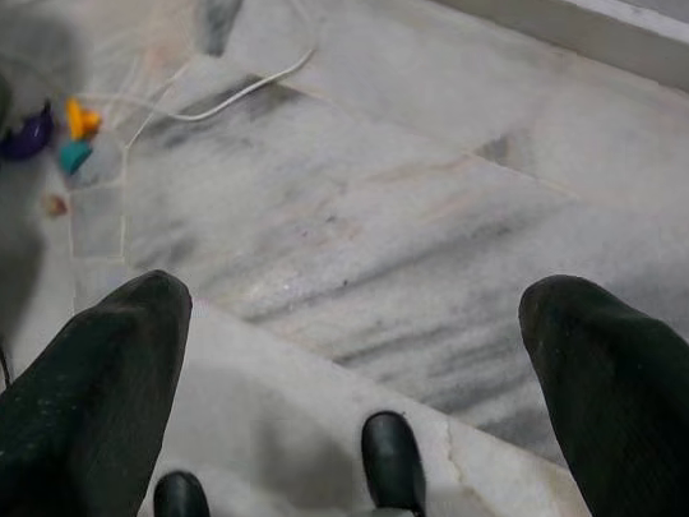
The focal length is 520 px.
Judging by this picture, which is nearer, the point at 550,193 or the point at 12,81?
the point at 550,193

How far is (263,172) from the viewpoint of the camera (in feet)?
2.34

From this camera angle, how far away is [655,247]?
0.65 metres

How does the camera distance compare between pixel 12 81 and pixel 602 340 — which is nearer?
pixel 602 340

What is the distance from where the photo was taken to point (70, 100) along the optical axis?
0.74 m

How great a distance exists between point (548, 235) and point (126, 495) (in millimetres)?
661

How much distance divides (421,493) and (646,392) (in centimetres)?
60.8

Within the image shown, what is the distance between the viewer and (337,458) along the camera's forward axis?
0.64 meters

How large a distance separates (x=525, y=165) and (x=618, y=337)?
2.134 feet

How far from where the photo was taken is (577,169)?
2.201ft

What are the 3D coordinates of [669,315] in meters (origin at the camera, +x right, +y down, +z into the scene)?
(0.394, 0.070, 0.631)

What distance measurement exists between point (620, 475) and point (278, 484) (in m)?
0.64

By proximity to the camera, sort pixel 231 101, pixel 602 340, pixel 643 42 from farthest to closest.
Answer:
1. pixel 231 101
2. pixel 643 42
3. pixel 602 340

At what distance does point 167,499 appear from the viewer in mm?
626

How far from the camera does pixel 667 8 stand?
58.6cm

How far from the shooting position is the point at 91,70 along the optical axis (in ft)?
2.54

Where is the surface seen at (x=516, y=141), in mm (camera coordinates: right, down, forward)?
(225, -153, 685)

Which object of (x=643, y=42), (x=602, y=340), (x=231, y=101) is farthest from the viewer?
(x=231, y=101)

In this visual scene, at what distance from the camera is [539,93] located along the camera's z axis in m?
0.69

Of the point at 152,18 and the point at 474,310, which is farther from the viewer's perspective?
the point at 152,18

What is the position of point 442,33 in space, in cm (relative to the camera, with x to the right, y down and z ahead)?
(13.3, -30.6, 71.6)

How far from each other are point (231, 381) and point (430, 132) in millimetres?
422

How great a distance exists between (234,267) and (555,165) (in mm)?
442
